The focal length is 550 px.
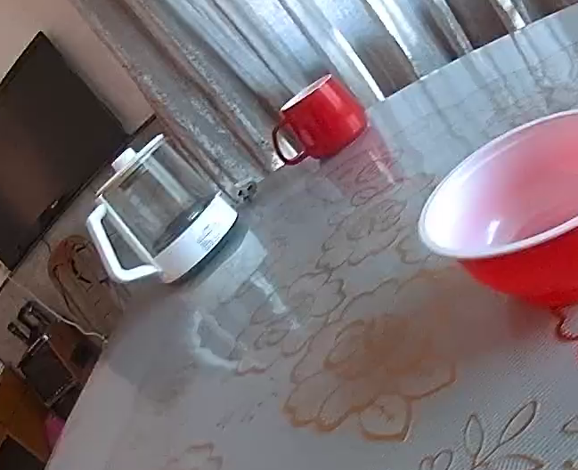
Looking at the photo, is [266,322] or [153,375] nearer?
[266,322]

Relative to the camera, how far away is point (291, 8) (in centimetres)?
169.9

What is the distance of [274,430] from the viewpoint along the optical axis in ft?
0.984

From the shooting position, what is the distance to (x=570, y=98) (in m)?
0.395

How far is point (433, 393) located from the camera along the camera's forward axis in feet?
0.764

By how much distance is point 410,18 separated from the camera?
5.416 ft

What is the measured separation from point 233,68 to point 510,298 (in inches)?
69.97

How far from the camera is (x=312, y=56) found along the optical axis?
177.5 cm

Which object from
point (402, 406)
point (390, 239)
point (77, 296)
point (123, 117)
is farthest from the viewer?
point (77, 296)

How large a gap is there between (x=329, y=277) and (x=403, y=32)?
1.456m

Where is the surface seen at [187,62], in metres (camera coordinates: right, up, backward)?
(-0.380, 0.616, -1.865)

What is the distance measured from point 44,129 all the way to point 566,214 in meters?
2.257

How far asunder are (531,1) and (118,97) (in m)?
1.477

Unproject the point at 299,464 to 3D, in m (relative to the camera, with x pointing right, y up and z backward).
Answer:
(0.003, -0.114, -0.260)

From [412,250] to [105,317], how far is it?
229.8 cm

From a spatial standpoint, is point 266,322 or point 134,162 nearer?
point 266,322

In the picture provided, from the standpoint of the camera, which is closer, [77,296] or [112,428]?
[112,428]

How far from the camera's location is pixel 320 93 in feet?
2.192

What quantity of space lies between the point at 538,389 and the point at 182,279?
1.897 feet

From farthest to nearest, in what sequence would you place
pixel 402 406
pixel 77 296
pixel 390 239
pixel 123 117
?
1. pixel 77 296
2. pixel 123 117
3. pixel 390 239
4. pixel 402 406

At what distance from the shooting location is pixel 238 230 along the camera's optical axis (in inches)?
27.99

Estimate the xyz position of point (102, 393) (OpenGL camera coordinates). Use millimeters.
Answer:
(-230, -173, -614)

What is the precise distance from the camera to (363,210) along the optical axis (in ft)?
1.542
